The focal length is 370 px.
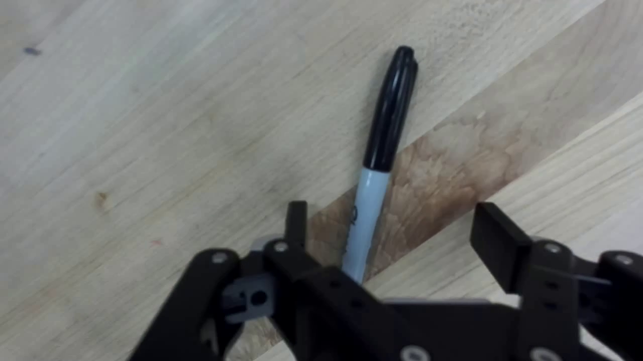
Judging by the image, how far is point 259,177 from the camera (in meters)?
0.165

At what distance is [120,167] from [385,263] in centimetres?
12.9

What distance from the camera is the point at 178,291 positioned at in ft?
0.316

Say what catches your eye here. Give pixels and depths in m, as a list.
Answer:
- marker [381, 135]: 0.151 m

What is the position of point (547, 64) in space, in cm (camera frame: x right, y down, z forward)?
(9.4, -4.9, 15.5)

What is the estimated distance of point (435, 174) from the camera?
0.166 metres

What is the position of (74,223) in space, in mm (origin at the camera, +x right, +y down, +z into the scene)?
(-115, 20, 169)

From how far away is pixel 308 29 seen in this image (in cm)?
15.0

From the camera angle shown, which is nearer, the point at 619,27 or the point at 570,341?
the point at 570,341

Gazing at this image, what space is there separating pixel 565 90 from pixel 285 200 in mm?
131

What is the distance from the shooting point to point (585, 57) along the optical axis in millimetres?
155

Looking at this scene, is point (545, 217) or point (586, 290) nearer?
point (586, 290)

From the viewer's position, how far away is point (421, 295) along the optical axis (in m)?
0.181

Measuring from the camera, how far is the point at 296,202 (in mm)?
155

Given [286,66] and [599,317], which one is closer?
[599,317]

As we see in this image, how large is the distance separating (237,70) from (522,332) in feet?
0.440

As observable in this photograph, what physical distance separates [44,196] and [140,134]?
0.054 m

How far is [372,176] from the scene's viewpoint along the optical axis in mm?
154
